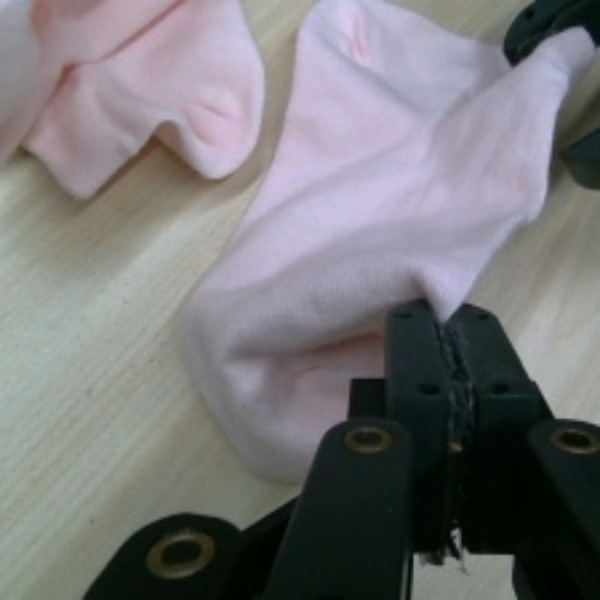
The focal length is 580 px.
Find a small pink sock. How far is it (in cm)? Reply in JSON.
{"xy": [177, 86], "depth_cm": 16.0}
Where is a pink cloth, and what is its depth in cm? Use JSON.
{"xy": [62, 76], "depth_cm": 14.2}
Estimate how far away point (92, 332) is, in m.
0.140
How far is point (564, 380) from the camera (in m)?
0.170
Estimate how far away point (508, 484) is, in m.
0.079
